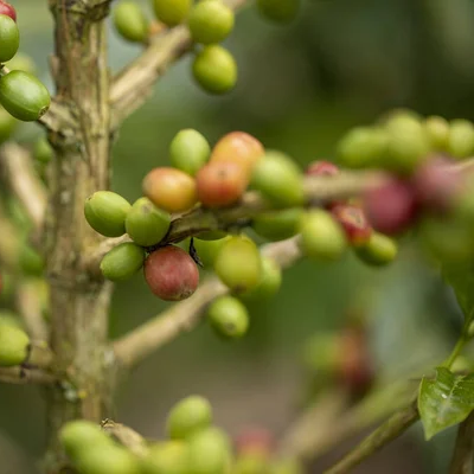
Query: Can the hand, opened 2.4 centimetres, get around the unripe green berry at (147, 223)?
Options: No | Yes
Result: Yes
Query: Now determine: the coffee cherry at (390, 206) or the unripe green berry at (147, 223), which is farther from the camera?
Options: the coffee cherry | the unripe green berry
Result: the unripe green berry
Query: Please work out how wide the green coffee cherry at (239, 264) is.
Result: 1.1 centimetres
Query: How wide is the coffee cherry at (390, 206), so I know how far to open the claw?
Result: 1.2 centimetres
